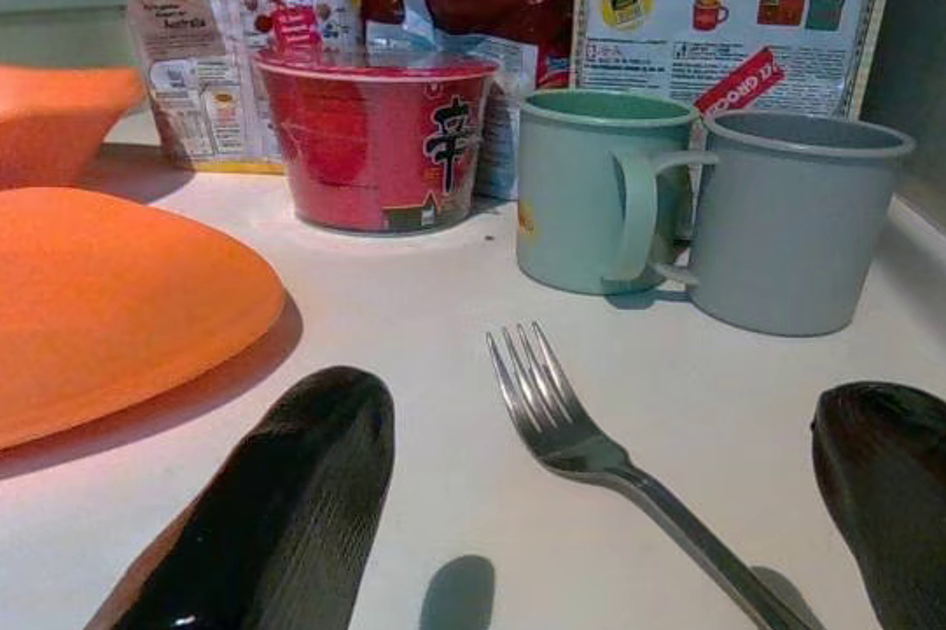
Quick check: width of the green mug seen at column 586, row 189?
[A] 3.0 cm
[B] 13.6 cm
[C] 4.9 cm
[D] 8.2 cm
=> D
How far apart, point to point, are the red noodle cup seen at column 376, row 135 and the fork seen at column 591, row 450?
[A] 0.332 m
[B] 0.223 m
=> B
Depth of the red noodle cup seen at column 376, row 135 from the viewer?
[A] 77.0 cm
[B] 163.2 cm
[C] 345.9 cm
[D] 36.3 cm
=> D
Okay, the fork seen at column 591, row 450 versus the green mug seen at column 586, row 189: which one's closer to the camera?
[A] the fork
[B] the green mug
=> A
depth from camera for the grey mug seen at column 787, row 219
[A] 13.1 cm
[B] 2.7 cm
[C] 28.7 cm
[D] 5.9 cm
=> C
